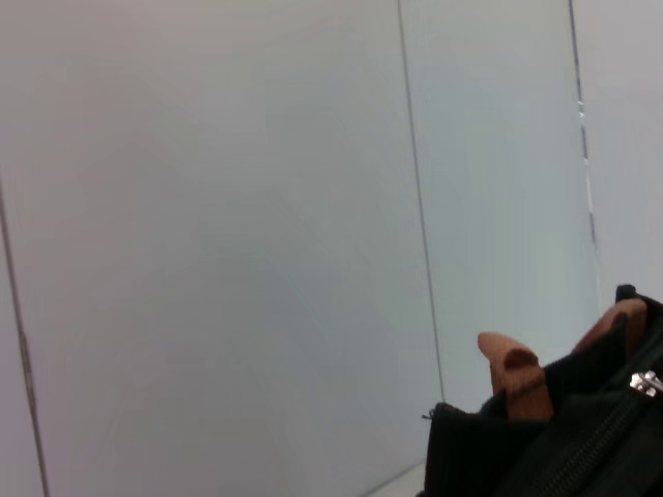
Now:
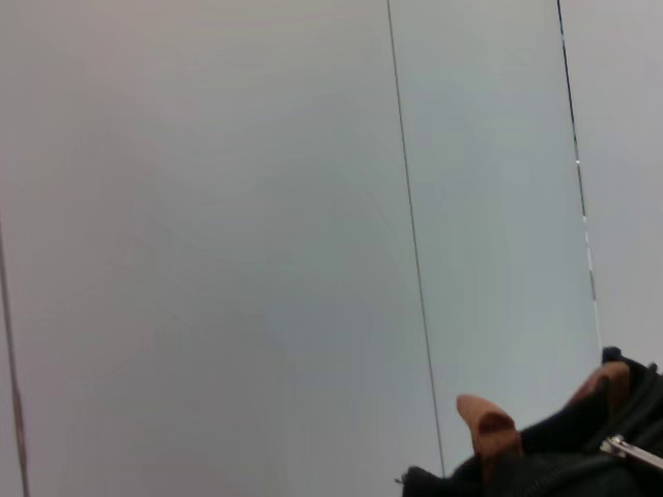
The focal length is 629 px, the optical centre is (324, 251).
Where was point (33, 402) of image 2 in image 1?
[40, 344]
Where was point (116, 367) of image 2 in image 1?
[122, 309]
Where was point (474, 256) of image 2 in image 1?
[476, 198]
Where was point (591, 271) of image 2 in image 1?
[590, 214]
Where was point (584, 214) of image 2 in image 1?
[586, 156]
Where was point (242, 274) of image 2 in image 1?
[246, 217]
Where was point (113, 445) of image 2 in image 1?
[122, 387]
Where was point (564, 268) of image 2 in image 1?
[564, 211]
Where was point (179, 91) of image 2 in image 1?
[177, 24]
